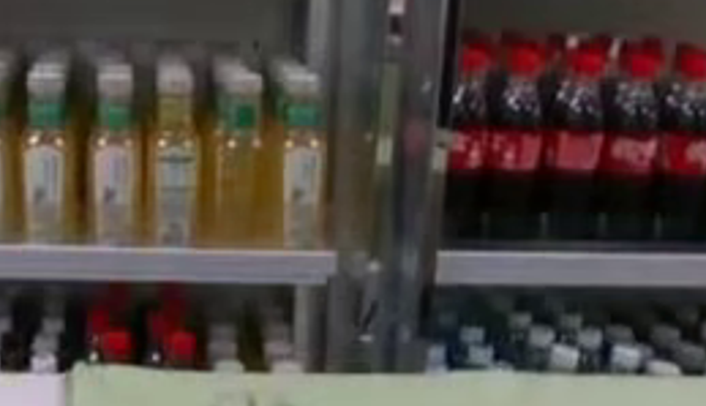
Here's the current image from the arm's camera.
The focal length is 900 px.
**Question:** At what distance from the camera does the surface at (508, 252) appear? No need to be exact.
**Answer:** Close to 1097mm.

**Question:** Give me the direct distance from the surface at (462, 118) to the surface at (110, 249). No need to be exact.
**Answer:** It's about 431mm.

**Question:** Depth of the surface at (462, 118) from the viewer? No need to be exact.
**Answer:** It's 1080mm away.

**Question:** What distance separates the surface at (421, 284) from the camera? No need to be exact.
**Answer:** Looks like 968mm.

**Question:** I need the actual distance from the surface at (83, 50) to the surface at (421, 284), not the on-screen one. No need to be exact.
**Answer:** About 575mm.

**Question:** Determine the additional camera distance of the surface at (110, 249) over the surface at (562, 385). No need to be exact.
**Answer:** Around 446mm, I think.

